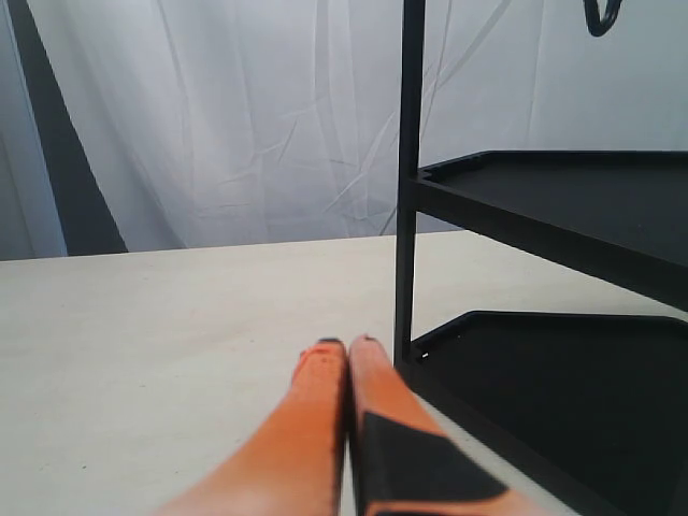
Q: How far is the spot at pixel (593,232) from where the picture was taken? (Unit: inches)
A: Depth: 11 in.
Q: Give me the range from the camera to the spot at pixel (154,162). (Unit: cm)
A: It's 78 cm away.
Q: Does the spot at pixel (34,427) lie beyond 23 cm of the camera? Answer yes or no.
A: yes
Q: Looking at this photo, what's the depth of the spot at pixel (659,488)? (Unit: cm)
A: Roughly 34 cm.
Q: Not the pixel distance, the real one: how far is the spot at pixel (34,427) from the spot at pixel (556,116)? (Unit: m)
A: That's roughly 0.77 m.
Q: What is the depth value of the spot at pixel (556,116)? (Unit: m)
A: That's 0.82 m.
